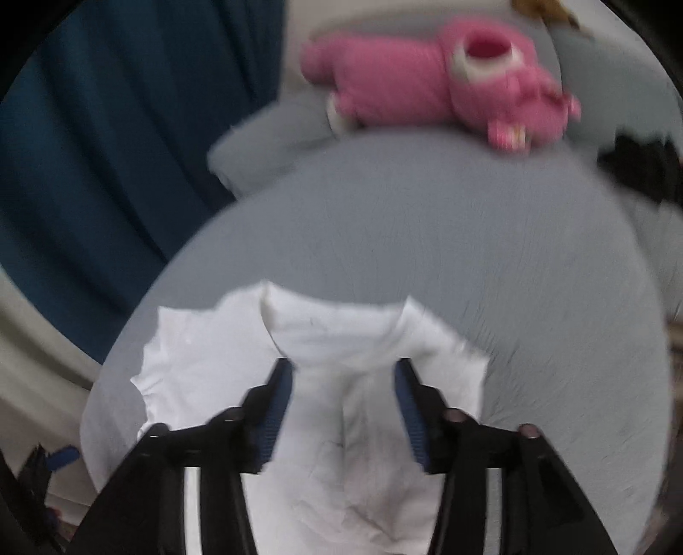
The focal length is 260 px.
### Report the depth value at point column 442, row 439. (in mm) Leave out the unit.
71

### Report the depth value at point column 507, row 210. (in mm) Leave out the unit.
260

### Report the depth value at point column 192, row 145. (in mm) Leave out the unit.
444

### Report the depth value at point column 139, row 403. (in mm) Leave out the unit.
217

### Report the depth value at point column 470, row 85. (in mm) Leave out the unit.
315

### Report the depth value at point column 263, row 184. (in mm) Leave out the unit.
494

